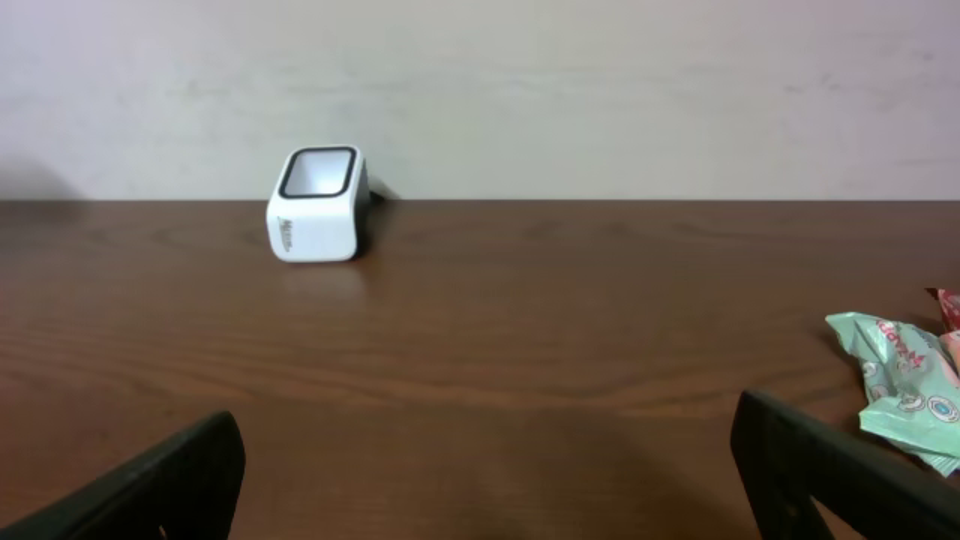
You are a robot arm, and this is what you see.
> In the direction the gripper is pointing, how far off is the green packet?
That'd be 16.0 cm.
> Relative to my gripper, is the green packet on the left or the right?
I'm going with right.
